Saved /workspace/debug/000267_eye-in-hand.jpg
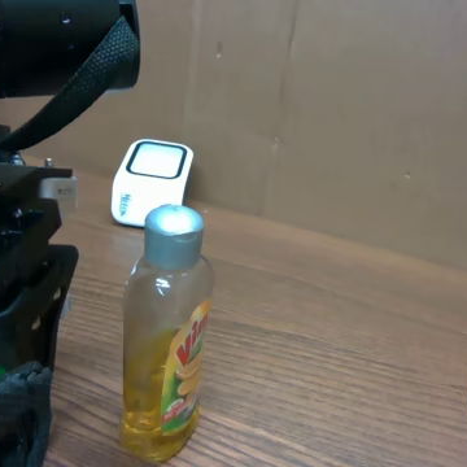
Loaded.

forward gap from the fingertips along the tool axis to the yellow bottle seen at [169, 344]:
11.0 centimeters.
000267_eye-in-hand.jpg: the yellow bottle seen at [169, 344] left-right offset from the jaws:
Left by 5.6 centimeters.
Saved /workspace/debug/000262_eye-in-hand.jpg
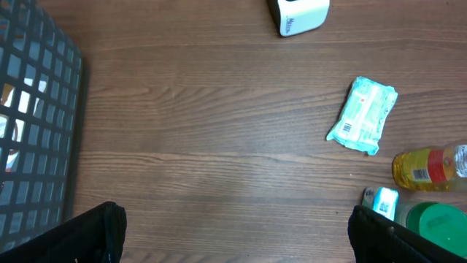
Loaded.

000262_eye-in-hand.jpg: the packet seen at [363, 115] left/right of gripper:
Right.
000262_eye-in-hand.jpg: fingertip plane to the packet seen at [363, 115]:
29.0 centimeters.
